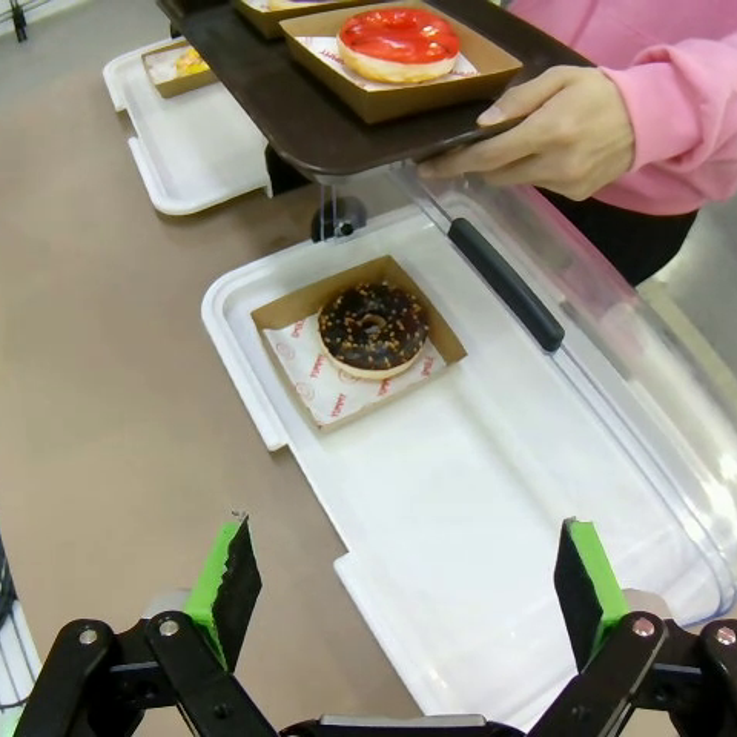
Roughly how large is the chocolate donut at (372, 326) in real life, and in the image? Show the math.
Actual size ≈ 9.3 cm
Edge pixels: (321, 338), (426, 314)
Apparent size = sqrt((426 - 321)^2 + (338 - 314)^2) = 108 px
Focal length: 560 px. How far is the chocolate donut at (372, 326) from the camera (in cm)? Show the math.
Depth = focal length * actual size / apparent size = 560 * 9.3 / 108 = 48.2 cm
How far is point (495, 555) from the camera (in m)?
0.408
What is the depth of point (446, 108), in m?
0.330
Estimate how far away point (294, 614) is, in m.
0.383
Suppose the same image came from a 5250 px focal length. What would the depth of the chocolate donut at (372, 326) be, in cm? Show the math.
Depth = focal length * actual size / apparent size = 5250 * 9.3 / 108 = 452.1 cm
